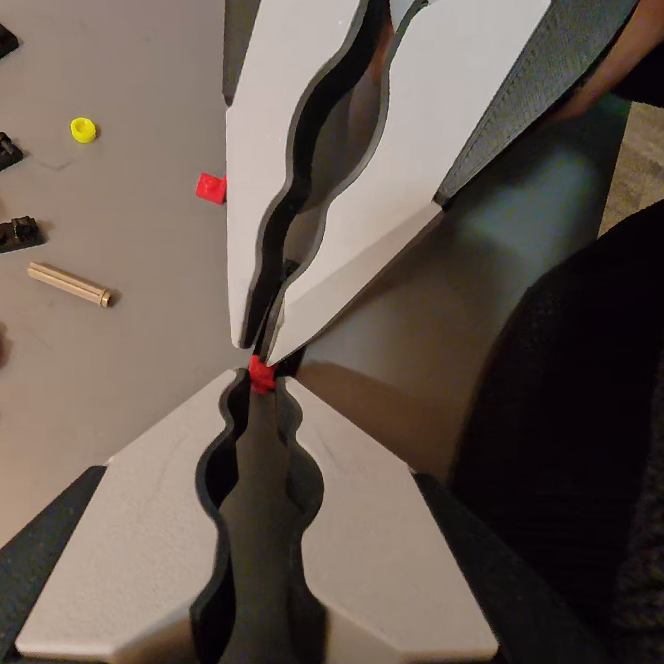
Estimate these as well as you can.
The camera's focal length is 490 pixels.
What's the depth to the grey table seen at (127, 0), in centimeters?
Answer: 20.4 centimeters
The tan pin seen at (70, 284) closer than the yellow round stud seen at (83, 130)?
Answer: yes
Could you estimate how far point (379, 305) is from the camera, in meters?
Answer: 0.190 meters
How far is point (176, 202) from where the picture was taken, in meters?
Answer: 0.177 meters
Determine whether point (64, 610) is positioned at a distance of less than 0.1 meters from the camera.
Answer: yes
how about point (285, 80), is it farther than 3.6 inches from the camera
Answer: yes
